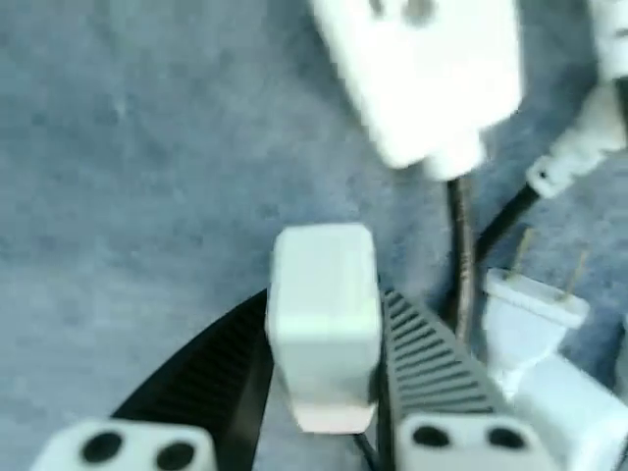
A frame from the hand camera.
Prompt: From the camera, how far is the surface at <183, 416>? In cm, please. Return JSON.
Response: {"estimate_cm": 8.4}

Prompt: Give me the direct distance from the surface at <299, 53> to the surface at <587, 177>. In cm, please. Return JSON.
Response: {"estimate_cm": 8.2}

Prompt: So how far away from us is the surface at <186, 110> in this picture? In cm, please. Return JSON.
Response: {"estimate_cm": 11.1}

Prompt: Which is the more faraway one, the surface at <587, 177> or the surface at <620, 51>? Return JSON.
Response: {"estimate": "surface at <587, 177>"}

